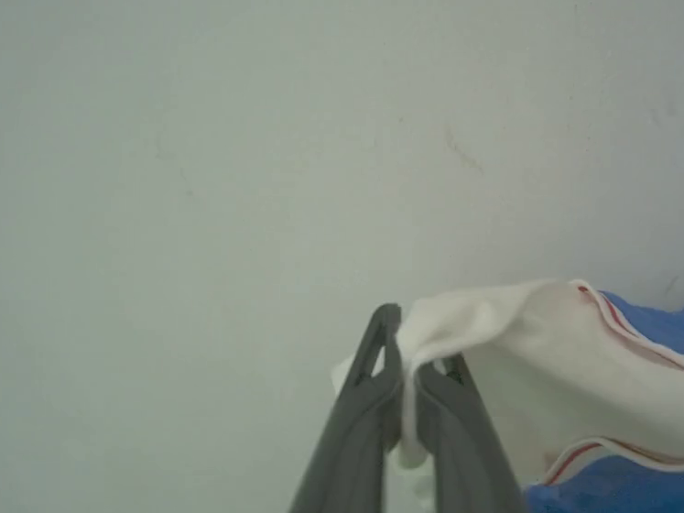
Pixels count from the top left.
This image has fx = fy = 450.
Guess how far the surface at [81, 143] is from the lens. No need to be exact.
218mm.
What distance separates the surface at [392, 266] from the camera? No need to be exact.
238mm.
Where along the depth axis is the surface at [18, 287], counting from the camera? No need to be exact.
256mm.
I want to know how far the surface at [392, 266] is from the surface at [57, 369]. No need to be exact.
199mm.
